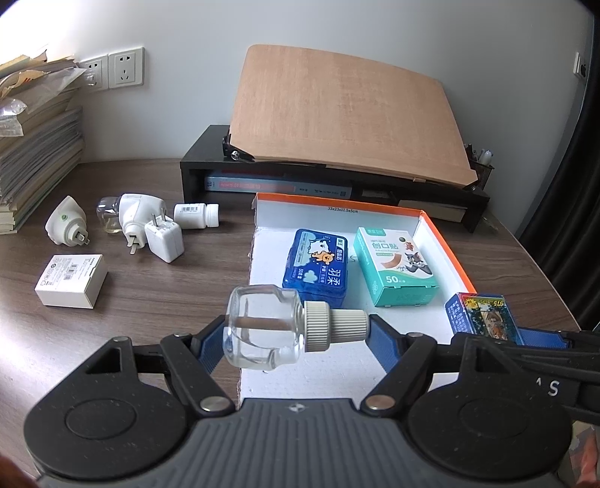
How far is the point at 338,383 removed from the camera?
207 mm

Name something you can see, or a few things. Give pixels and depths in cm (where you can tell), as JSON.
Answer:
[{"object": "orange-rimmed white box", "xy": [443, 247], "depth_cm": 29.8}, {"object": "plug-in vaporiser", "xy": [66, 222], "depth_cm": 25.4}, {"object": "white pill bottle", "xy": [195, 216], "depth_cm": 31.8}, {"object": "black riser", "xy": [203, 165], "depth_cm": 32.6}, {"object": "clear glass bottle", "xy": [263, 330]}, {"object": "small white carton", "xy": [71, 280], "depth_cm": 21.0}]

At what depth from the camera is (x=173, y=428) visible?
0.159ft

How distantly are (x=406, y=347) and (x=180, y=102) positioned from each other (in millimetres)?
552

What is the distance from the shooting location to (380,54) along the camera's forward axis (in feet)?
1.35

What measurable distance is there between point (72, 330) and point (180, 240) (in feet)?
0.51

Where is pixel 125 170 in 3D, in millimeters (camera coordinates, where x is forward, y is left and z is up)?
(447, 336, 165)

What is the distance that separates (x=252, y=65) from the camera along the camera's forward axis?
37.4 cm

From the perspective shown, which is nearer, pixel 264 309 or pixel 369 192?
pixel 264 309

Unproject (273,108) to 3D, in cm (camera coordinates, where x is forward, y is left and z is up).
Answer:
(35.4, 3.6, 20.8)

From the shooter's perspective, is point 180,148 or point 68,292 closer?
point 68,292

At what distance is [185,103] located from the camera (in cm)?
44.9

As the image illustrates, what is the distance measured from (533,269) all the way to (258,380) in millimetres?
494

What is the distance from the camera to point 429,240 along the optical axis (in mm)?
332

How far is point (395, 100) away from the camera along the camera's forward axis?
0.40m

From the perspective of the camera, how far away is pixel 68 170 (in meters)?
0.43

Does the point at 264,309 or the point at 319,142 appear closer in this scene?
the point at 264,309

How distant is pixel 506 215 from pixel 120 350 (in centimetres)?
92.3
